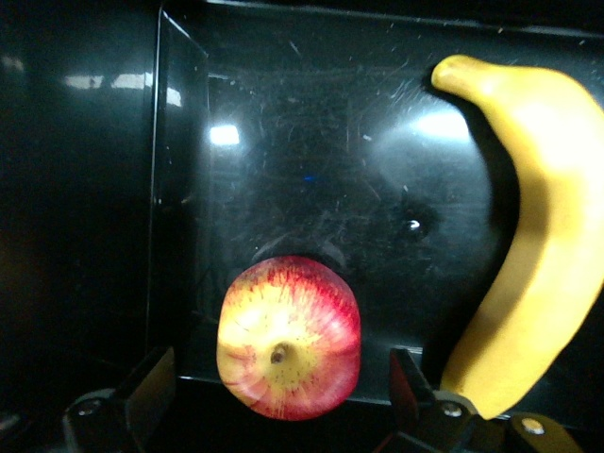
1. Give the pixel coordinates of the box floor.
<311, 169>
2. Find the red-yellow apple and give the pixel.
<288, 336>
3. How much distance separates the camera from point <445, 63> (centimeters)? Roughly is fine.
18cm from the camera.
